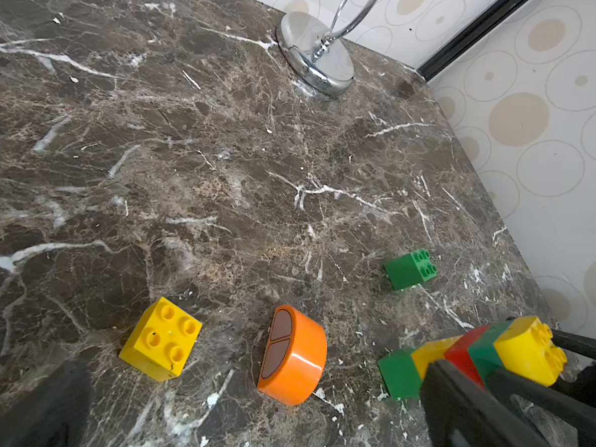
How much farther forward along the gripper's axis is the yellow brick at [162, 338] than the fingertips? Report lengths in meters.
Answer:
0.077
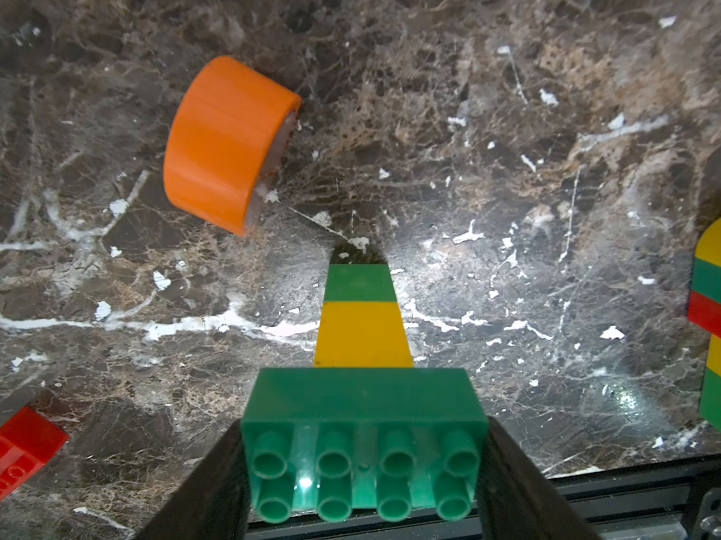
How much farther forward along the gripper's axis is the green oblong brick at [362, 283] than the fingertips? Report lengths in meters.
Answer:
0.063
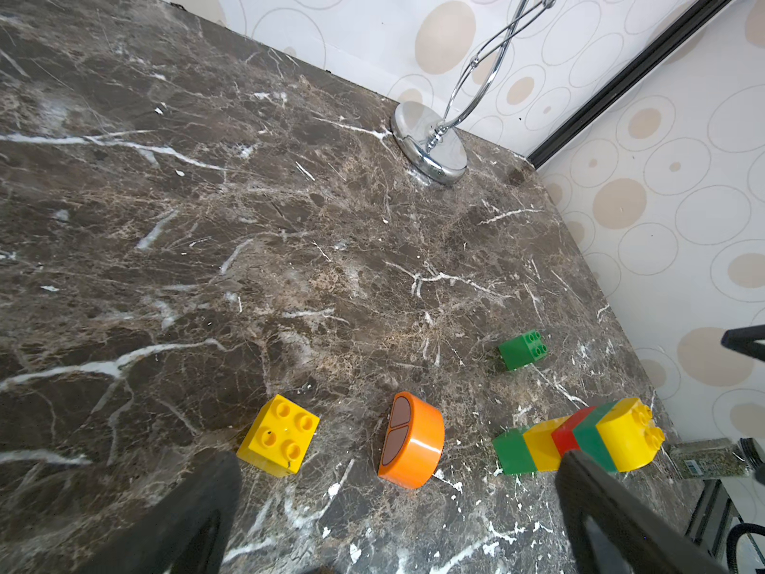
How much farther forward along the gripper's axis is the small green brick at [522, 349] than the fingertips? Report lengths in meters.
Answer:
0.244
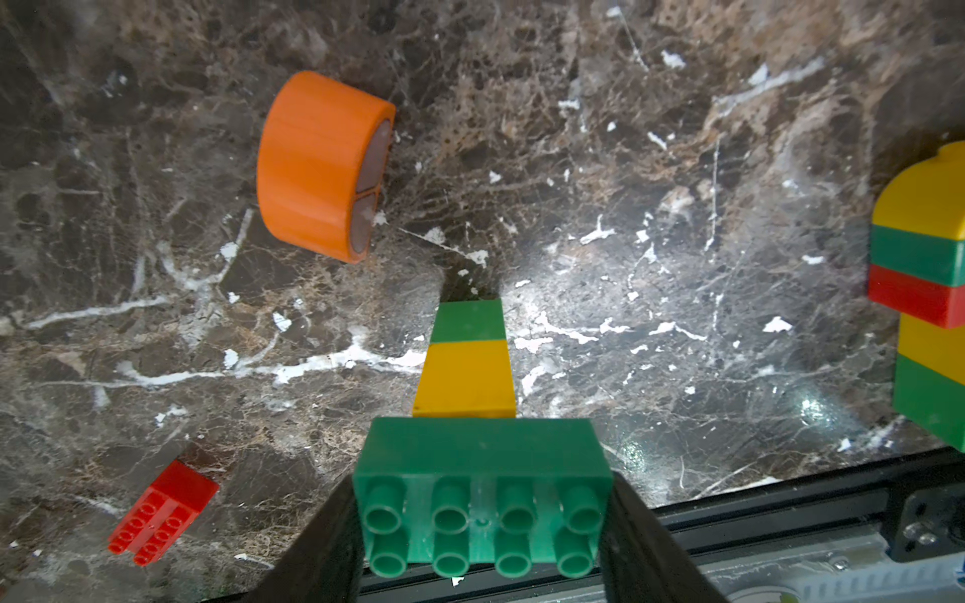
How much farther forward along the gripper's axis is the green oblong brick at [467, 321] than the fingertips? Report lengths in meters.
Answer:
0.067
